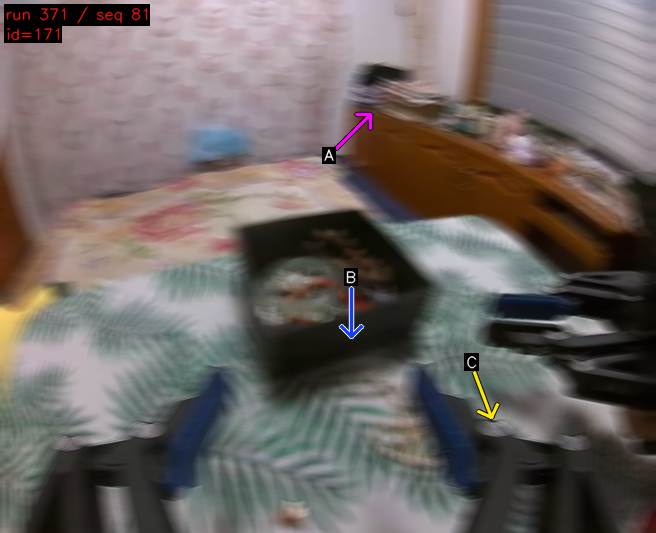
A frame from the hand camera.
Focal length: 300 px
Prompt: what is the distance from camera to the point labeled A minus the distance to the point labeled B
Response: My estimate is 1.67m.

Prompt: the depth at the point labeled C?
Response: Its depth is about 0.18m.

